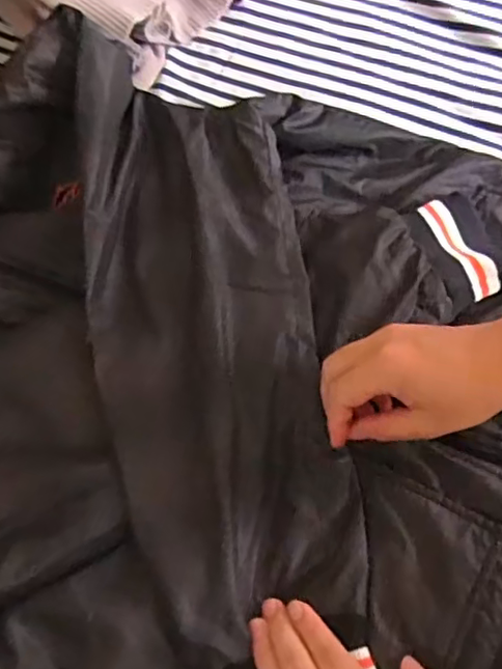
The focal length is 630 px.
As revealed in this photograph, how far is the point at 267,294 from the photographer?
0.488m

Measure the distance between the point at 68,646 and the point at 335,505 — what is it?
200 mm

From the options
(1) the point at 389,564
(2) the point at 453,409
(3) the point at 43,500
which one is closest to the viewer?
(2) the point at 453,409

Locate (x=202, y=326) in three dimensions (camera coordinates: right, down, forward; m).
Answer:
(-0.034, -0.005, 0.479)

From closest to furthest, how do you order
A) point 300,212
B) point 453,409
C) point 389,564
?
1. point 453,409
2. point 389,564
3. point 300,212

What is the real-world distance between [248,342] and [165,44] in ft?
1.233

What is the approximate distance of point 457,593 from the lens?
0.390 meters

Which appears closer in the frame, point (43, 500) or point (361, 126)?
point (43, 500)

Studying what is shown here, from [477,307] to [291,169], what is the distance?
0.209 metres

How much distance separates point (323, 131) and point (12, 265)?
298 mm

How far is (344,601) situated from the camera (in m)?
0.408

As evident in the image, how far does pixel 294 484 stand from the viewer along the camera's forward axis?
1.465ft

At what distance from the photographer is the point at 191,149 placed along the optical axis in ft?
1.846

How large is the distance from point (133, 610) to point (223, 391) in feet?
0.526

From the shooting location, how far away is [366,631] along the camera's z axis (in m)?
0.396

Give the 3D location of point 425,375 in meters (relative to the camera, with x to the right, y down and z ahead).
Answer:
(0.107, 0.025, 0.371)

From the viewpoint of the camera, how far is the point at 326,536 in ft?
1.410

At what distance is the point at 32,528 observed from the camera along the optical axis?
1.492 ft

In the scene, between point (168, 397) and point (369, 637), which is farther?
point (168, 397)

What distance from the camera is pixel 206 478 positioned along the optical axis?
45.0 cm

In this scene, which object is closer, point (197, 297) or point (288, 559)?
point (288, 559)

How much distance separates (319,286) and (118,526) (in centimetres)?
22.8

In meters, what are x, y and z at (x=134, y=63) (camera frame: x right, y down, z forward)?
(-0.112, -0.267, 0.659)
